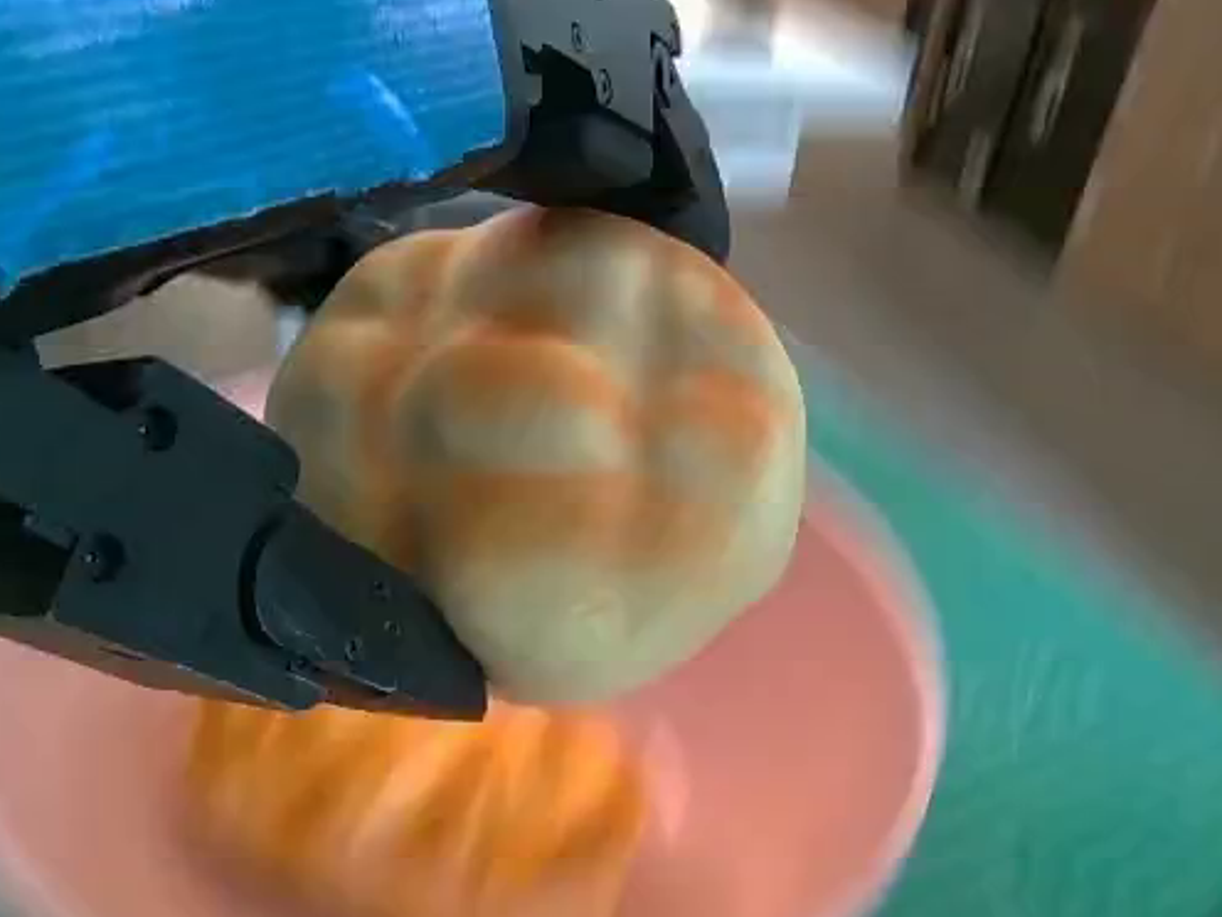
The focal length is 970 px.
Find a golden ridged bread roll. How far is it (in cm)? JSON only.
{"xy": [469, 844], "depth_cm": 19.5}
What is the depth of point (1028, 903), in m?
0.255
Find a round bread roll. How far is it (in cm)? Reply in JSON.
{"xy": [622, 509], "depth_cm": 11.3}
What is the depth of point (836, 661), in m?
0.223
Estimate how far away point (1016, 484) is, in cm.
167.8
